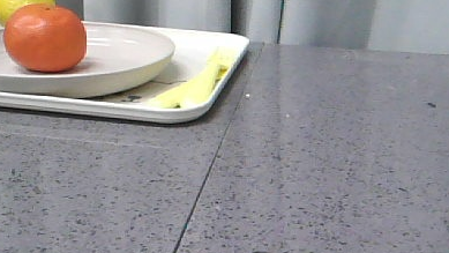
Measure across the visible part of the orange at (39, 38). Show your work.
Real span ~ 6.9 cm
Edges: (4, 38), (85, 38)
Span in the image = 85 - 4 = 81 px
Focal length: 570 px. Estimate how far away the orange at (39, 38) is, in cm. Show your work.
Distance from the camera = focal length * real span / span in the image = 570 * 6.9 / 81 = 48.6 cm
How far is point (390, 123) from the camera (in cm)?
45.8
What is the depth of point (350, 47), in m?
0.707
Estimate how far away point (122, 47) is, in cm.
59.9
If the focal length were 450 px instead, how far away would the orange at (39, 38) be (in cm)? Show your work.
Distance from the camera = focal length * real span / span in the image = 450 * 6.9 / 81 = 38.3 cm
